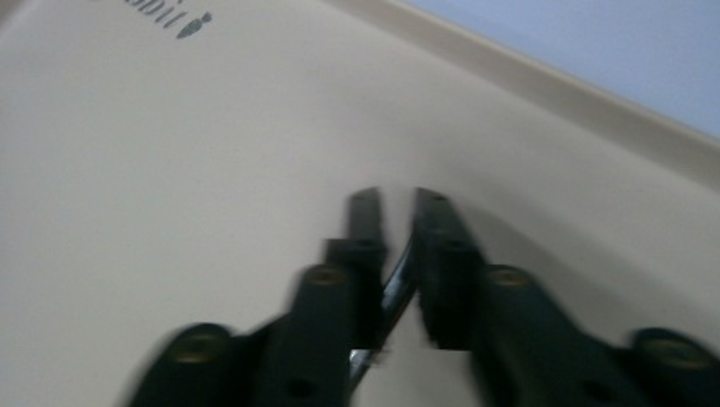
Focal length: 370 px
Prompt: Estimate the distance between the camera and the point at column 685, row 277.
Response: It's about 106 millimeters away.

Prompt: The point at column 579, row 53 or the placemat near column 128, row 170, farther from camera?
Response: The farther one is the placemat near column 128, row 170.

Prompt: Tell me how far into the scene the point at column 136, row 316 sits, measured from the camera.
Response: 143 millimeters or so.

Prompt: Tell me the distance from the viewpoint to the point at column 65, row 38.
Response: 203 millimeters, roughly.

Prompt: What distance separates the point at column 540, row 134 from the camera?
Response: The camera is 128 millimeters from the point at column 540, row 134.

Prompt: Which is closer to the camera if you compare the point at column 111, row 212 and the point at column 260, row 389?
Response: The point at column 260, row 389 is closer to the camera.

